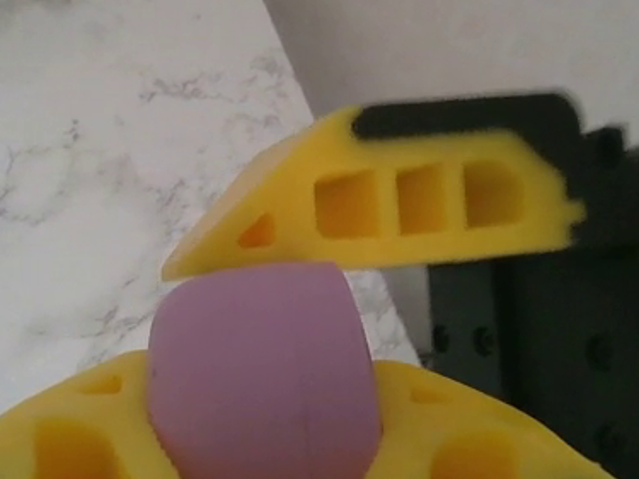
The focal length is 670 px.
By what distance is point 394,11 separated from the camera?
64.8 centimetres

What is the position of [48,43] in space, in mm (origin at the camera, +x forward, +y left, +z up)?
(415, 177, 128)

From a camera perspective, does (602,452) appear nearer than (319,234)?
No

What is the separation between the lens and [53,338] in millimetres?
376

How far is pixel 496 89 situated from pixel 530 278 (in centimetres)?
52.2

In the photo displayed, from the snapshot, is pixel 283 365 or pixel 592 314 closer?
pixel 283 365

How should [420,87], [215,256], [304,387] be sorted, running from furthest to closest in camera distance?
1. [420,87]
2. [215,256]
3. [304,387]

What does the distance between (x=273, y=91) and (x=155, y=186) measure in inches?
7.35

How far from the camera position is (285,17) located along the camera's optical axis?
70.7cm

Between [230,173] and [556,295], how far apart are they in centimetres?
41.7

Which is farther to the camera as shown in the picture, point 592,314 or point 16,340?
point 16,340

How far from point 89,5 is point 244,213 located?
41.4 centimetres

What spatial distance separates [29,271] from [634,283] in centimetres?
33.5

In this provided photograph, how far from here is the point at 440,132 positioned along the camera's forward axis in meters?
0.105

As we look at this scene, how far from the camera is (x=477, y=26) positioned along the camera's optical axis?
0.616 metres

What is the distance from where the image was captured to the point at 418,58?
656 mm

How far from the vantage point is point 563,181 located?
0.109m

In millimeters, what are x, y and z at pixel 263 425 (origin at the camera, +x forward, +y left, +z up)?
(75, 6, -21)

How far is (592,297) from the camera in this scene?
130mm

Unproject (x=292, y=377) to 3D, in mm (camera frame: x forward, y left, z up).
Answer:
(78, 3, -16)

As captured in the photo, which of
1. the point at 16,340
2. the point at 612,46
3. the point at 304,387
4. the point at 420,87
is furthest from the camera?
the point at 420,87

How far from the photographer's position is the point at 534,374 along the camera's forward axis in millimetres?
144
